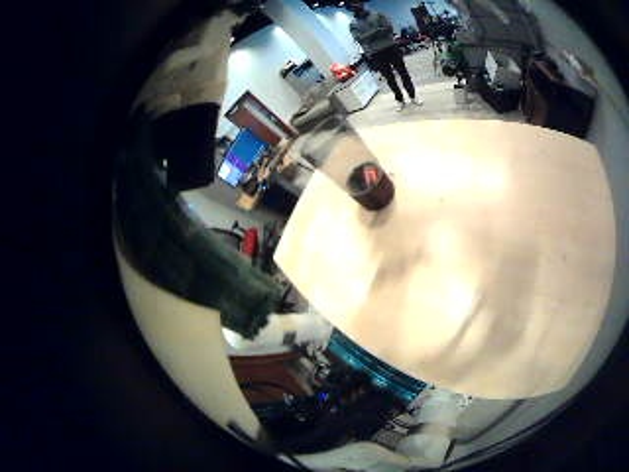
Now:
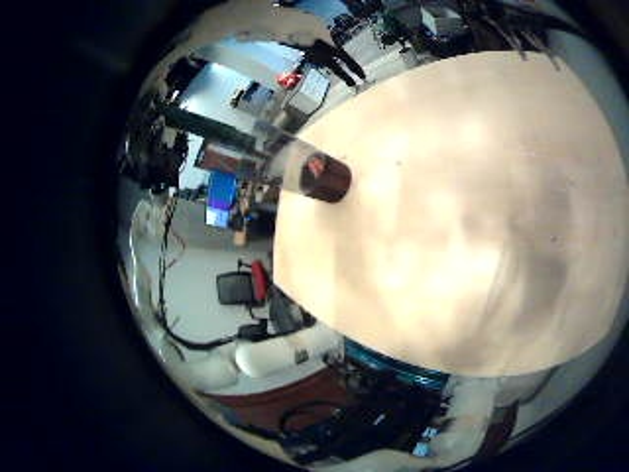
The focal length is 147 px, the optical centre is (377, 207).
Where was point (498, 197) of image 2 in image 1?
[508, 252]
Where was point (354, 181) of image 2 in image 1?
[395, 200]
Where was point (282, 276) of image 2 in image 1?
[287, 258]
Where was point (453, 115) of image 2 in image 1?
[494, 175]
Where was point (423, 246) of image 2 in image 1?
[441, 273]
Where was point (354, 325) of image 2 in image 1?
[354, 323]
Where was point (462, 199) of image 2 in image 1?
[482, 246]
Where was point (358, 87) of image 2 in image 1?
[404, 104]
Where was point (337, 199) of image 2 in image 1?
[373, 208]
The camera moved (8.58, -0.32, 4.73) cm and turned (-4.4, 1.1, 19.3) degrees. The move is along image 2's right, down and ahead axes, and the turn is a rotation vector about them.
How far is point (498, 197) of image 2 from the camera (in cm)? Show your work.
Match in image 1: (508, 252)
Lens distortion: too large to triangulate
Depth by eye ≈ 19.1 cm
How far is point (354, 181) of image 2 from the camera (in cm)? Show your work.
Match in image 1: (395, 200)
Lens distortion: small
With the camera's turn undone = (395, 200) rotated by (4.4, -1.1, -19.3) degrees = (387, 184)
Shift in x = 387 − 354 = 33 px
Pixels from centre = 387 − 377 = 10 px
Depth = (focal length × move right − pixels from centre × move ahead) ÷ shift = (147 × 8.58 − 10 × 4.73) ÷ 33 = (1261.26 − 47.3) ÷ 33 = 1213.96 ÷ 33 = 36.8 cm
